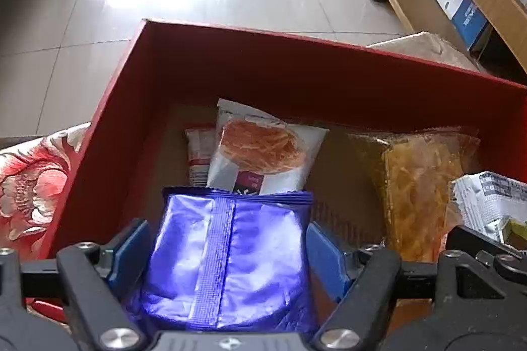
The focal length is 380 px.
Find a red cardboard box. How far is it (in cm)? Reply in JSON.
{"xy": [174, 73], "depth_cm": 24.9}
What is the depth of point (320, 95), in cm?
24.7
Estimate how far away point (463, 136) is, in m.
0.209
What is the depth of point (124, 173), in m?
0.213
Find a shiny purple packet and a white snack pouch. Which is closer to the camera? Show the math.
Shiny purple packet: pixel (226, 266), depth ≈ 13.0 cm
White snack pouch: pixel (263, 155), depth ≈ 20.5 cm
Depths: 13.0 < 20.5
Answer: shiny purple packet
